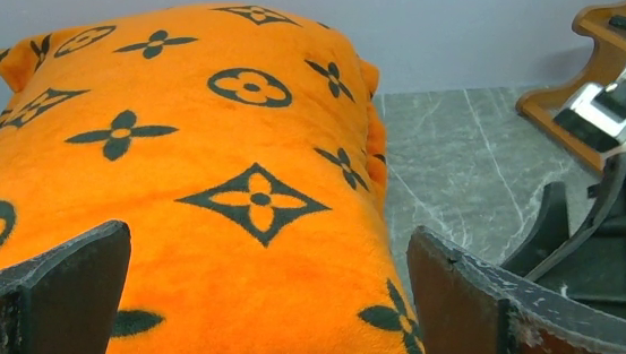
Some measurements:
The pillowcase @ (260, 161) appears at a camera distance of 293mm.
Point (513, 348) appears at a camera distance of 82mm.
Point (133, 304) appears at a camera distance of 211mm.
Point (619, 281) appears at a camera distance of 261mm.
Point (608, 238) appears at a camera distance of 266mm.
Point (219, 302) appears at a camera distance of 219mm.
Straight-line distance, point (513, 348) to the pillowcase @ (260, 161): 224mm.
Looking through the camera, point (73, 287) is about 107mm away.
